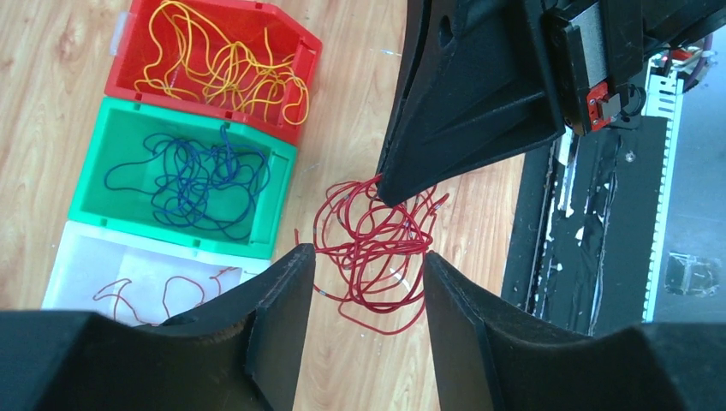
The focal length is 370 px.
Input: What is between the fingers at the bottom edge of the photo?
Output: A tangled bunch of thin red cords is between them.
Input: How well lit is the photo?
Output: It is brightly and fairly evenly lit, so the cords and bins are easy to see.
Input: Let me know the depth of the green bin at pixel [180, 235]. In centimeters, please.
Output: approx. 33.3 centimeters
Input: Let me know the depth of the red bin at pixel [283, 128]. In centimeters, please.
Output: approx. 37.5 centimeters
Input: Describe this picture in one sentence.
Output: Seen from a wrist camera, two dark gripper fingers and another black robot gripper meet around a tangle of red cords above a wooden surface, beside red, green and white bins with cords in them.
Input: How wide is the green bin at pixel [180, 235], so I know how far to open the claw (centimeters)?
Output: approx. 12.0 centimeters
